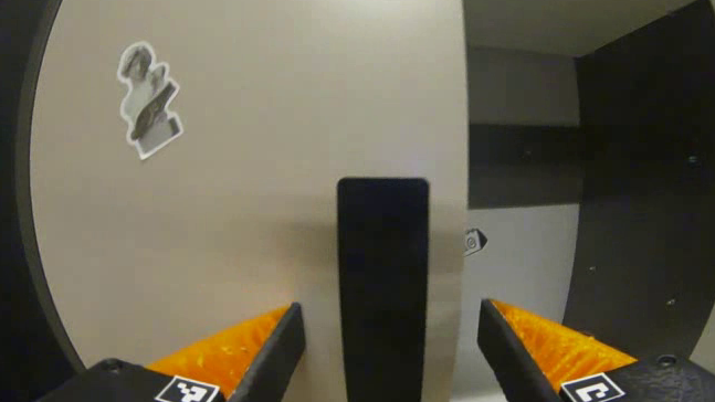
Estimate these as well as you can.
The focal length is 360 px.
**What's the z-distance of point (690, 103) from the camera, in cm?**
19.3 cm

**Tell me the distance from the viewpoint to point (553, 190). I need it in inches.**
16.4 in

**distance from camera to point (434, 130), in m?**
0.132 m

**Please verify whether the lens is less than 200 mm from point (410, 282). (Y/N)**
Y

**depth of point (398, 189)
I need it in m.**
0.101 m

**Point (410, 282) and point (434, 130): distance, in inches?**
2.6 in

